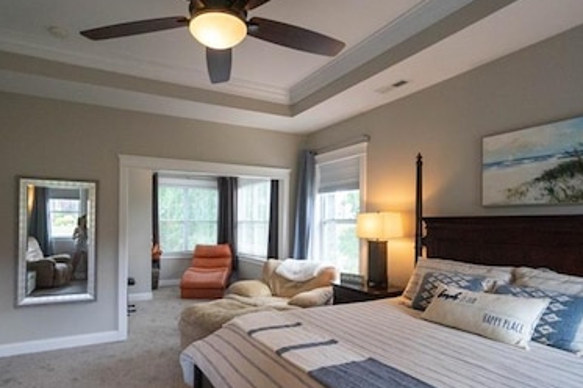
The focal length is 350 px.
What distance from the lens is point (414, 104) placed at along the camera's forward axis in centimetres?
342

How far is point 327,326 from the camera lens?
1962 millimetres

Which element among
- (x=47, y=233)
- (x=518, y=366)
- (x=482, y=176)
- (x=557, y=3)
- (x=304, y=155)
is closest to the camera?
(x=518, y=366)

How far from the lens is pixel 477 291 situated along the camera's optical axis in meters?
2.11

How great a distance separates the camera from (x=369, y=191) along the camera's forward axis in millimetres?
3867

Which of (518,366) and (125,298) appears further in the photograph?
(125,298)

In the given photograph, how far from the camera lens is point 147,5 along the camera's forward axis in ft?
8.14

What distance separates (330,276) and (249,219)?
3398 mm

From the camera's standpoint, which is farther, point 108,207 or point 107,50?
point 108,207

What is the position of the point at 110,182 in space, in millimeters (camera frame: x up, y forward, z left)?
(100, 3665, 1952)

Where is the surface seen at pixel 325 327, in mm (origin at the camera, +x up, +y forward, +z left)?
(-767, 1931, -185)

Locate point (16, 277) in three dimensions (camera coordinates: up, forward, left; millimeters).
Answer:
(-825, 3182, 2675)

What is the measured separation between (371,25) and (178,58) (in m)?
1.68

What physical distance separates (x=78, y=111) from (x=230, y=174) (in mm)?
1757

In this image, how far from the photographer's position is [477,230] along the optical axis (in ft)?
9.02

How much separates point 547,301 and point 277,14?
2430 mm

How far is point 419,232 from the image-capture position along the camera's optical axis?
319 cm

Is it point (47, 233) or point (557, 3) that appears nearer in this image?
point (557, 3)

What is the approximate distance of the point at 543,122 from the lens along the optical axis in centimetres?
251

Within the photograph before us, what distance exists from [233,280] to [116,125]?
3.86m

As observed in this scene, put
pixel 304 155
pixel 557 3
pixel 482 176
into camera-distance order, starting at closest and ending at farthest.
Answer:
pixel 557 3, pixel 482 176, pixel 304 155

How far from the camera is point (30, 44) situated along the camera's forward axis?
2916 mm

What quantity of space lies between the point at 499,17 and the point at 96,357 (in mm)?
4107
